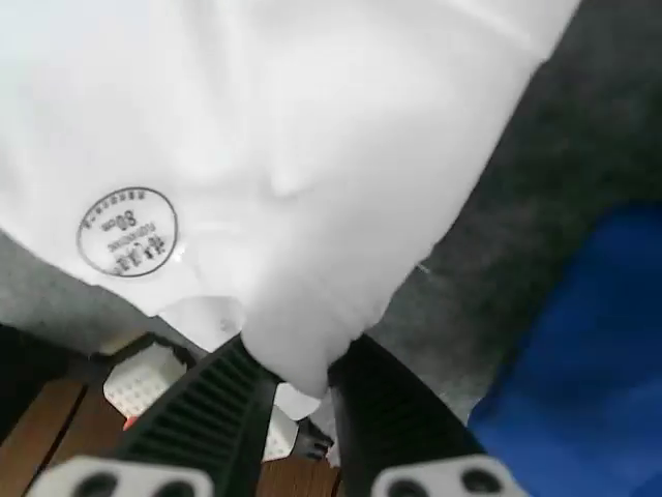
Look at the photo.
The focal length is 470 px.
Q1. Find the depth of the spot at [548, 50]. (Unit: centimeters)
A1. 10.8 cm.

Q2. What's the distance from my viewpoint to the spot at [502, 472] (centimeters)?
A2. 7.4 cm.

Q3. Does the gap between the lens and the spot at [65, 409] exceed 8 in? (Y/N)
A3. Y.

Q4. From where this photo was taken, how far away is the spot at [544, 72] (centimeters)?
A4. 11.2 cm.

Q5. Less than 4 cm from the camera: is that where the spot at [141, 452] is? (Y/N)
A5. N.

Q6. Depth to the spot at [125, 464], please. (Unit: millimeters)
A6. 75 mm.

